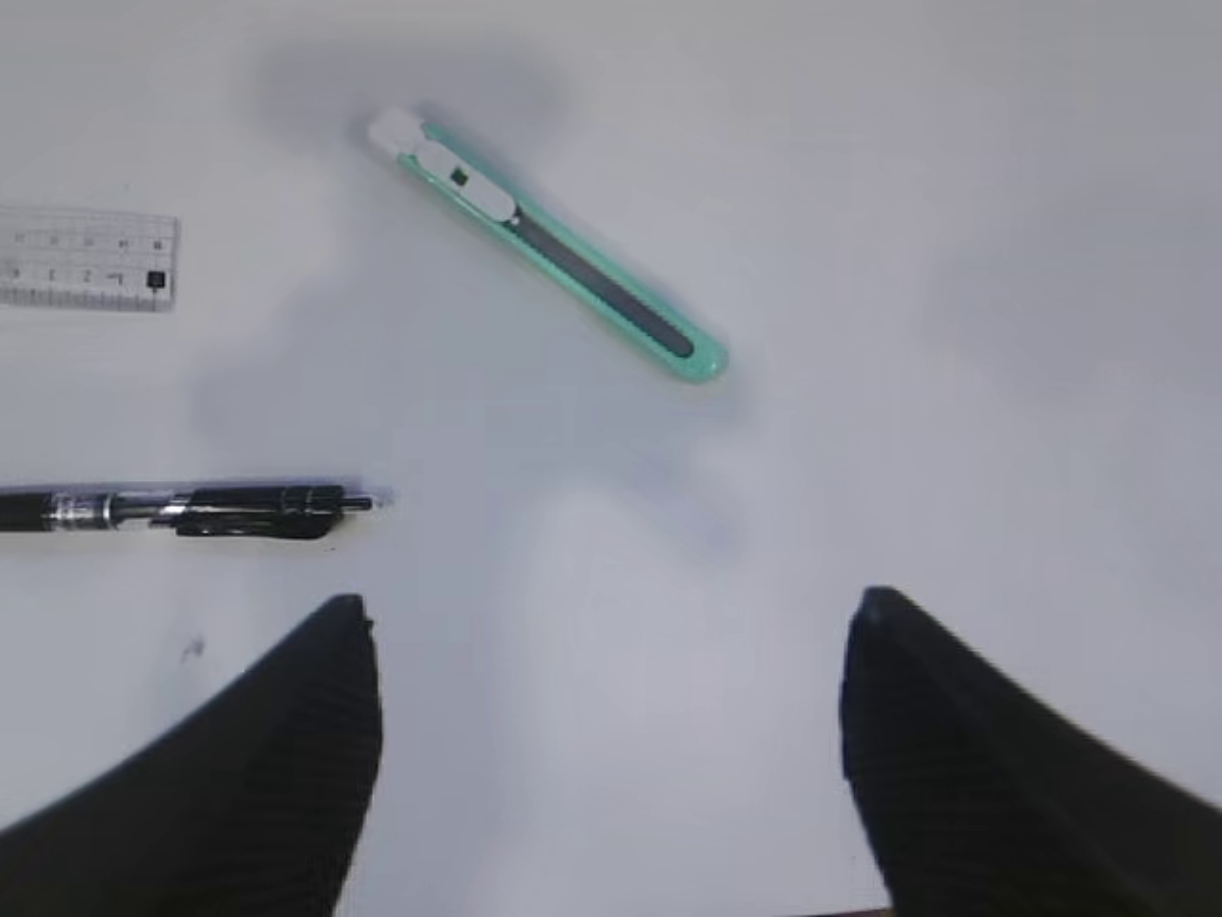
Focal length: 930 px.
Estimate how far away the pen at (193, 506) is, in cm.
29.2
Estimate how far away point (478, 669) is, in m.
0.284
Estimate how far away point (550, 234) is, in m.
0.284
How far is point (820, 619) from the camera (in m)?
0.286
